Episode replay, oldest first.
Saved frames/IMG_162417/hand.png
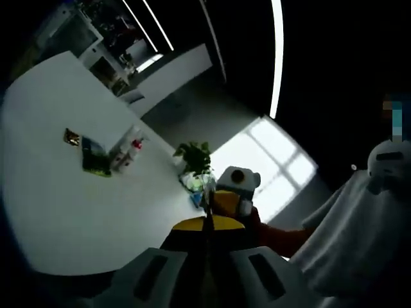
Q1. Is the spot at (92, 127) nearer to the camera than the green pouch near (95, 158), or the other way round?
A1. The green pouch near (95, 158)

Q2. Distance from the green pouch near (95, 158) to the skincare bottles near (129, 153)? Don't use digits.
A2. Thirteen centimetres

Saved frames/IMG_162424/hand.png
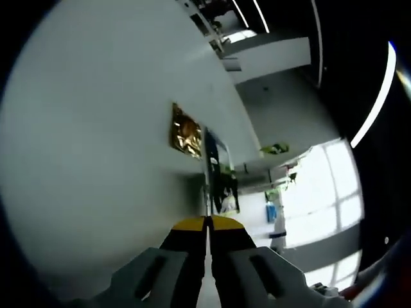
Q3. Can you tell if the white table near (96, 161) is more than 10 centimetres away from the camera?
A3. No

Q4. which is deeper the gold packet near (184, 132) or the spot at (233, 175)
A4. The spot at (233, 175)

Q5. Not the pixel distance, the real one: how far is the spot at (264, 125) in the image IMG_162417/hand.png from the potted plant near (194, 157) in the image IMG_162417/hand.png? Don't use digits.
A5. Two hundred seventeen centimetres

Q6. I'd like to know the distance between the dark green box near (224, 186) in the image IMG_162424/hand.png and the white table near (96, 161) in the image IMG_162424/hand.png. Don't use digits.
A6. Nineteen centimetres

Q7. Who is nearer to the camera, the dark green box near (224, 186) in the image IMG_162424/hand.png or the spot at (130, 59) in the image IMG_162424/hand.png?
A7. The spot at (130, 59) in the image IMG_162424/hand.png

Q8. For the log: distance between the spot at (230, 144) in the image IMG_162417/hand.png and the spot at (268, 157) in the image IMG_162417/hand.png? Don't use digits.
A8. Eighty-three centimetres

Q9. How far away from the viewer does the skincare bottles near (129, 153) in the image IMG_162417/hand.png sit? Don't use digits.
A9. Forty-two centimetres

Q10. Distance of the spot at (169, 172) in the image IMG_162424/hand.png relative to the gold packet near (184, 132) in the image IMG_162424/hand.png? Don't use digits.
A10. Six centimetres

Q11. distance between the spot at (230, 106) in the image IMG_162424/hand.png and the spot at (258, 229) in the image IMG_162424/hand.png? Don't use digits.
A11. Fifty-one centimetres

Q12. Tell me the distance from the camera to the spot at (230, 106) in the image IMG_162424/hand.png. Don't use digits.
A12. Fifty-one centimetres

